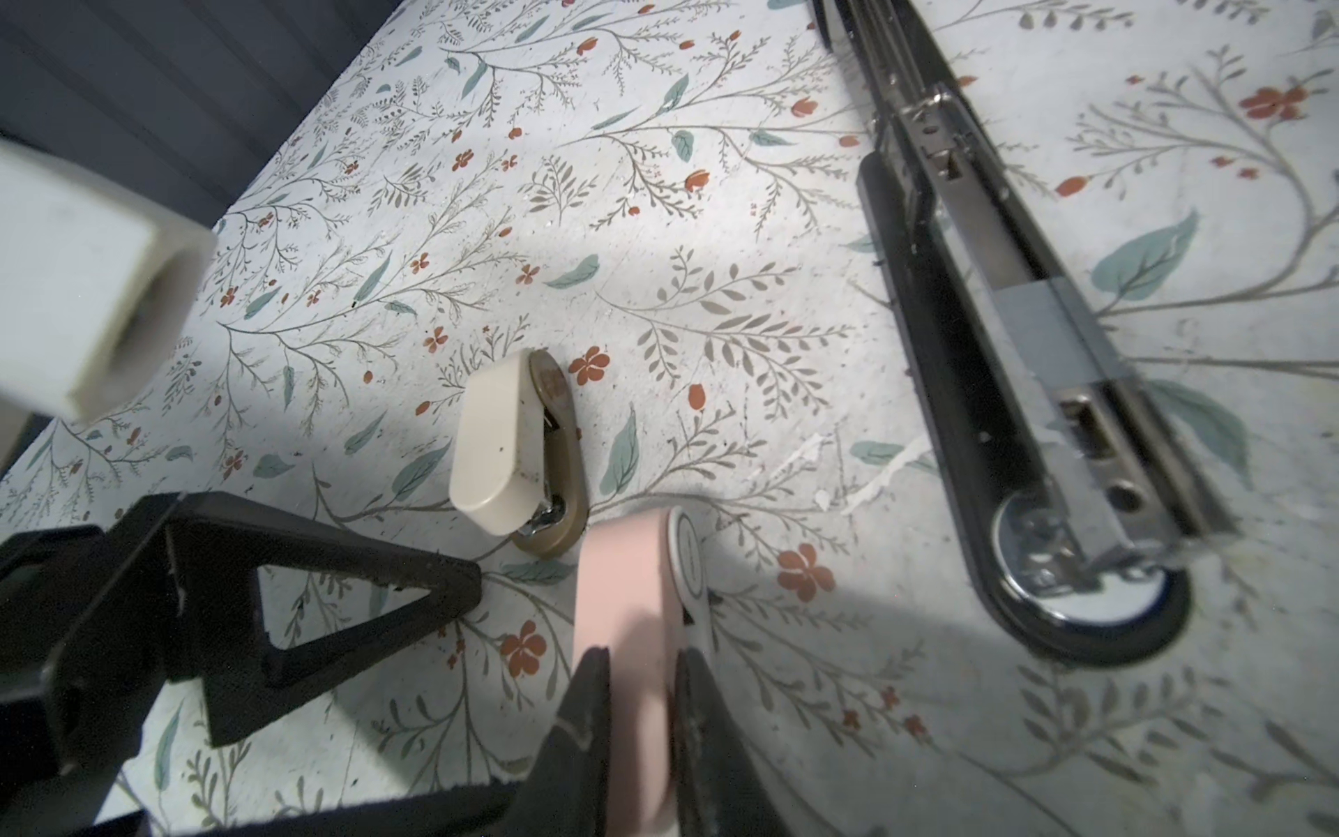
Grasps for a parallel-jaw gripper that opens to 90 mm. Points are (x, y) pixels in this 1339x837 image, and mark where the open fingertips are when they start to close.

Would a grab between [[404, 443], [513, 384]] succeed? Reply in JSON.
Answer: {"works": false, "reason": "finger_hits_object"}

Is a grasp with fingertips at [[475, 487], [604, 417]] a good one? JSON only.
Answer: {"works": true}

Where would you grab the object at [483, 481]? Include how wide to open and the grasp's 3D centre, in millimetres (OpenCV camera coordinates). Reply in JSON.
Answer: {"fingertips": [[538, 345], [546, 585]], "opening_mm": 86, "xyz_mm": [-36, 13, 163]}

